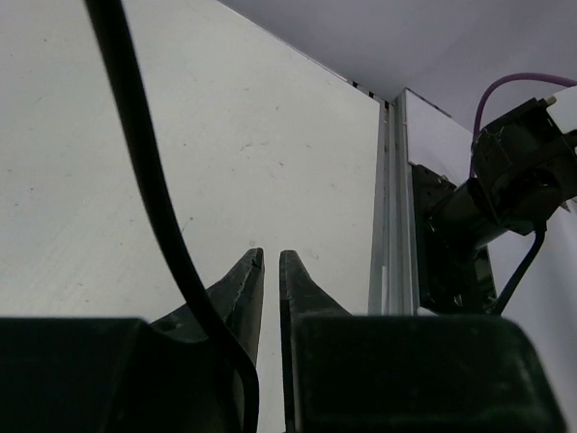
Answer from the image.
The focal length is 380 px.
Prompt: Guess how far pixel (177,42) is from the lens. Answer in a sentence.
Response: Its depth is about 38.8 cm.

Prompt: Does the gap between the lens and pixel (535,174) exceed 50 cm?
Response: Nope

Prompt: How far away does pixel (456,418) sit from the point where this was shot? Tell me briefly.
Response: 2.9 cm from the camera.

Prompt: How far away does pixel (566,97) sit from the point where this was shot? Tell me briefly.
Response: 29.4 cm or so.

